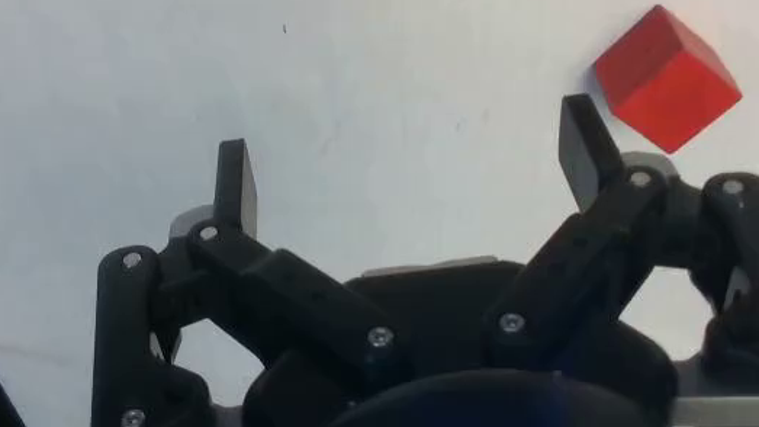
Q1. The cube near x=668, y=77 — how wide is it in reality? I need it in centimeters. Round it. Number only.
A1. 6

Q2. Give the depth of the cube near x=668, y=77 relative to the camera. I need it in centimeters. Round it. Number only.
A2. 46

